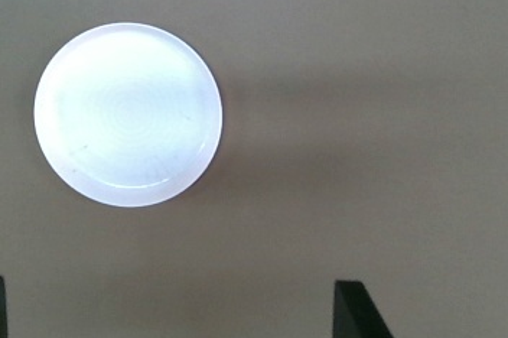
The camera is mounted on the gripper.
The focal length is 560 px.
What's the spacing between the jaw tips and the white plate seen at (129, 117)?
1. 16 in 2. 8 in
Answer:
1. 16 in
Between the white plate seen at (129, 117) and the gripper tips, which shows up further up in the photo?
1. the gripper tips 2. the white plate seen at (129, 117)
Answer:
2. the white plate seen at (129, 117)
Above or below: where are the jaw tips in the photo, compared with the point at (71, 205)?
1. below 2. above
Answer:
1. below
